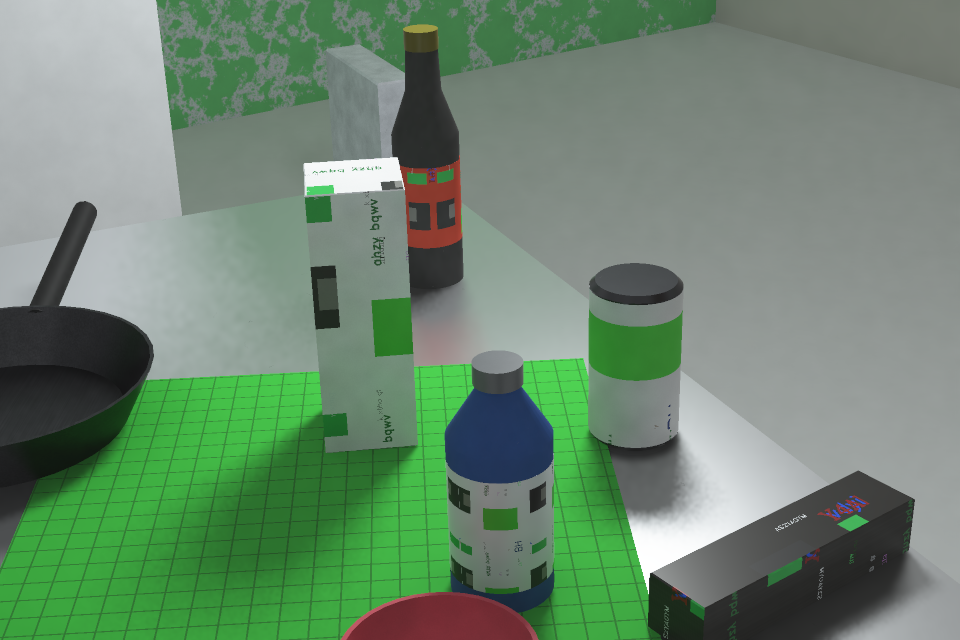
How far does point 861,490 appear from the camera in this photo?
0.906 meters

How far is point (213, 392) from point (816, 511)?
489 mm

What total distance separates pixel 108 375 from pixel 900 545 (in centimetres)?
62.0

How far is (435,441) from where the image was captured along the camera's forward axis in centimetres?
105.4

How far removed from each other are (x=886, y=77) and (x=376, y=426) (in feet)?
12.481

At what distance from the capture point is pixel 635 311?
0.983m

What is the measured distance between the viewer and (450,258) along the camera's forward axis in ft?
4.266

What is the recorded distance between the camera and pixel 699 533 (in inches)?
36.90

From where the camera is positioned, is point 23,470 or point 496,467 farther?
point 23,470

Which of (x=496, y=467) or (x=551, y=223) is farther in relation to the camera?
(x=551, y=223)

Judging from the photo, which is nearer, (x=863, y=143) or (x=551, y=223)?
(x=551, y=223)

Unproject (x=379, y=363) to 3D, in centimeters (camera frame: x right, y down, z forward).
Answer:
(-7.1, 3.1, 101.7)

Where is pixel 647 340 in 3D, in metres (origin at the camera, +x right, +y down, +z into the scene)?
(0.115, 0.014, 0.993)

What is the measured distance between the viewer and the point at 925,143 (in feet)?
12.813

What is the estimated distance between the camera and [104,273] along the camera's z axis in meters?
1.359

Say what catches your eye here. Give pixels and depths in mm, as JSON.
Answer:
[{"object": "box", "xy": [781, 562], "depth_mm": 838}]

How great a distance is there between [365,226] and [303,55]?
347.9 cm

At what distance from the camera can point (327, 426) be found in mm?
1033
